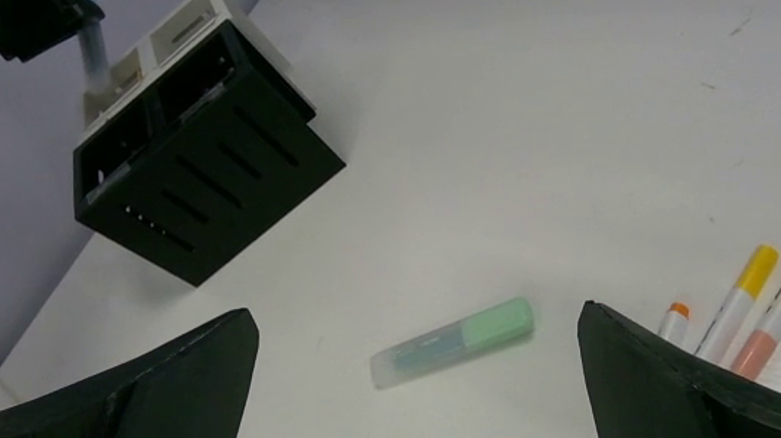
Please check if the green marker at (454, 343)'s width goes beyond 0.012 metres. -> Yes.
